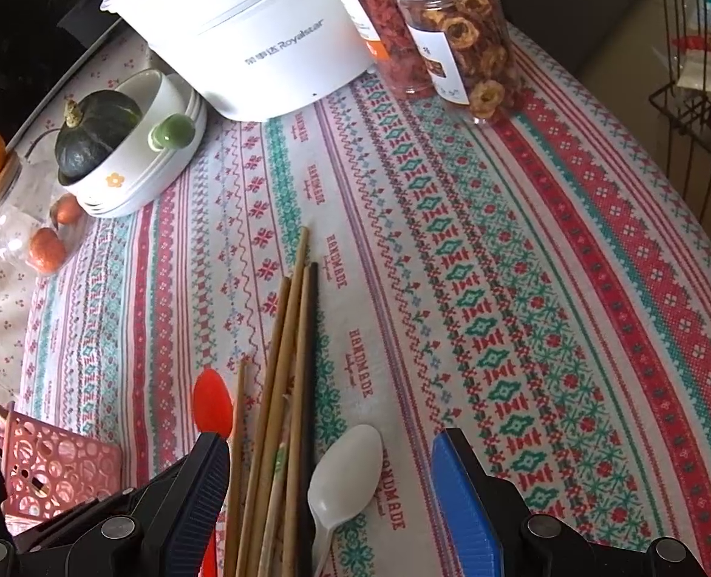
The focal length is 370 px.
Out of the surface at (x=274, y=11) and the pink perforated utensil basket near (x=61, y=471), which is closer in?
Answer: The pink perforated utensil basket near (x=61, y=471).
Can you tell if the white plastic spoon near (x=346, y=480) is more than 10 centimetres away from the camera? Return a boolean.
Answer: True
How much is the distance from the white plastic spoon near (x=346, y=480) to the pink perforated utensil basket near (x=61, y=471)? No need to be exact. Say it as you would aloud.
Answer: Nineteen centimetres.
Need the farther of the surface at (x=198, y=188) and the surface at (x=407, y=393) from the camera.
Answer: The surface at (x=198, y=188).
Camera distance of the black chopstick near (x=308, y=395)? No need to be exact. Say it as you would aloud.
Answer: Twenty-five centimetres.
